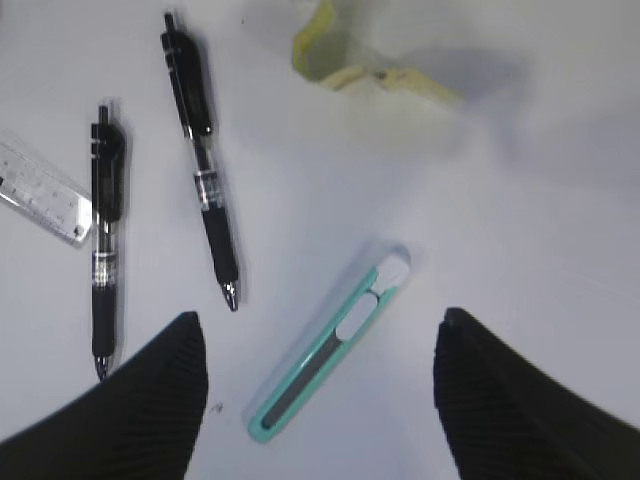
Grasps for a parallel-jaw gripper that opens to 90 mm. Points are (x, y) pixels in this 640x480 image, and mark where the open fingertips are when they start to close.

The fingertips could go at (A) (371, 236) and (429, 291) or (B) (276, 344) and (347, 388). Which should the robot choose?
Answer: B

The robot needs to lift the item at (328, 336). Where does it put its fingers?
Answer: [[296, 325], [355, 371]]

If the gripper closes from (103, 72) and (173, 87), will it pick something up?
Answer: No

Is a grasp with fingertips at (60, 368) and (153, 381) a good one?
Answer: No

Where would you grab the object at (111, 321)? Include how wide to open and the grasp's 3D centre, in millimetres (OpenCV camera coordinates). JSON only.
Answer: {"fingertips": [[78, 245], [137, 243]], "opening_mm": 35, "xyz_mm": [-116, 13, 268]}

